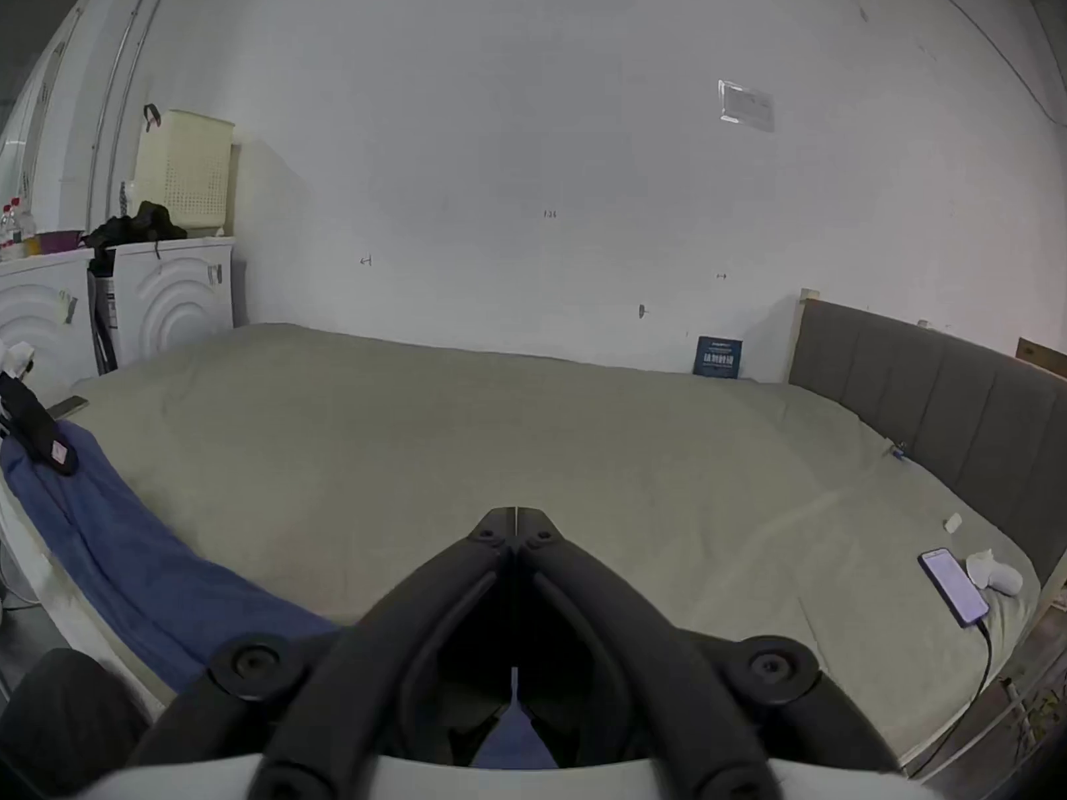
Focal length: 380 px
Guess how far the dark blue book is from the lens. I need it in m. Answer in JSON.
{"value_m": 1.234}
